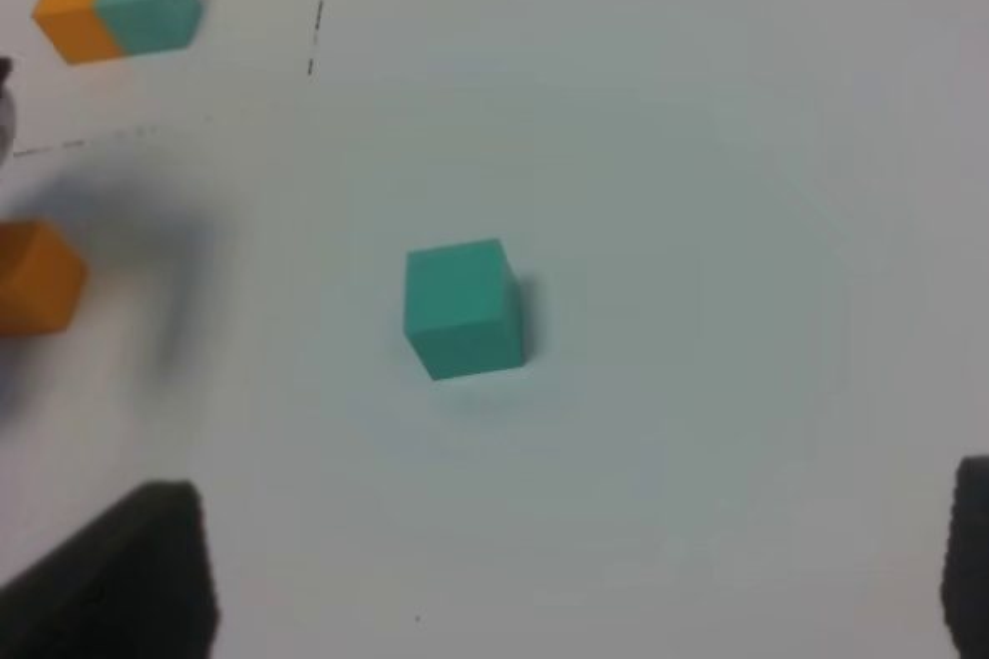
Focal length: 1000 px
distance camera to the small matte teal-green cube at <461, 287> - 0.41 meters
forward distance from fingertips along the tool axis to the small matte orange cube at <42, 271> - 0.34 meters
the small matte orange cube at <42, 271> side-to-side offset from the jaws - Left by 0.23 meters
